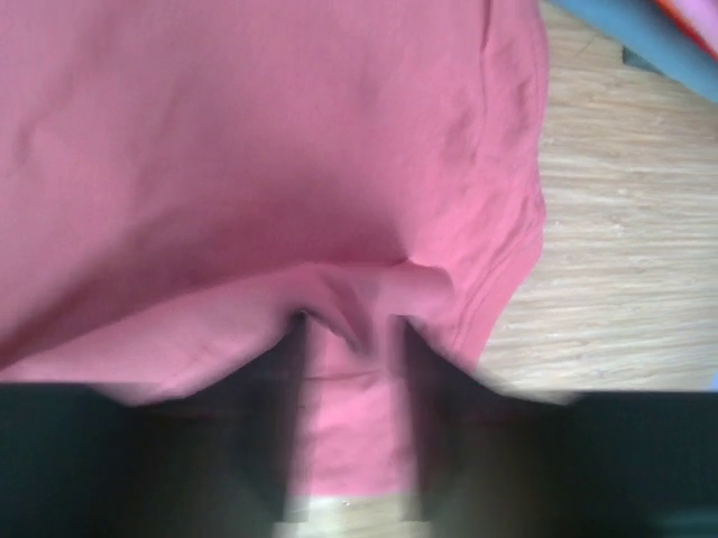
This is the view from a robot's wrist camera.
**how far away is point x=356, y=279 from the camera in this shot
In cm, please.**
23 centimeters

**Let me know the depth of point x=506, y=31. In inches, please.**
8 inches

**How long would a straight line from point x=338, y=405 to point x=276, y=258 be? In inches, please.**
4 inches

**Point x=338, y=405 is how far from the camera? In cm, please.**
27 centimeters

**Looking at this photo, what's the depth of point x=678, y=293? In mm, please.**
339 millimeters

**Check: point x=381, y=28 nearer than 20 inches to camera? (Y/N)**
Y

